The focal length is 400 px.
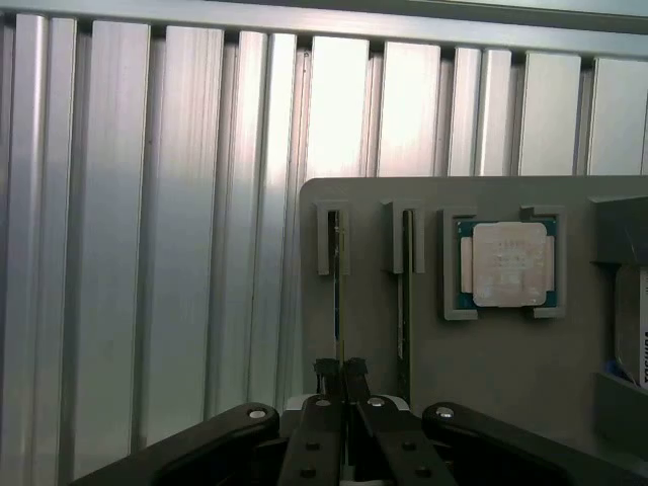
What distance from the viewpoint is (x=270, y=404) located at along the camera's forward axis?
8.78 inches

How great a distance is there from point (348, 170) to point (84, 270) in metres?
0.156

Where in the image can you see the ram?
(338, 295)

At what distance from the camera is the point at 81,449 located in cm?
22.0

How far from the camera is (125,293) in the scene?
219 millimetres

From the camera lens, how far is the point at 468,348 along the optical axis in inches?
8.40

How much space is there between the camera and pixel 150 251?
220 millimetres

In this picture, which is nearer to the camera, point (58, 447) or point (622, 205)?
point (622, 205)

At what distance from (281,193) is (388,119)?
0.237 ft

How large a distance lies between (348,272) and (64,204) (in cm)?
16.1

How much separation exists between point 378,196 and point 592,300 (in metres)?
0.131

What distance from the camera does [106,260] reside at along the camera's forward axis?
219 mm

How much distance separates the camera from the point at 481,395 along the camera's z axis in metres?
0.214

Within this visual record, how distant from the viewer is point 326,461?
0.076 m

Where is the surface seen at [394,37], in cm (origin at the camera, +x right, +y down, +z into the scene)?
(4.0, -11.7, 22.1)

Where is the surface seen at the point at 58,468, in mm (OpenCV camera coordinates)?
(-148, 123, 220)

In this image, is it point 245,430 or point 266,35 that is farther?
point 266,35

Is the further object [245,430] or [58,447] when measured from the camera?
[58,447]
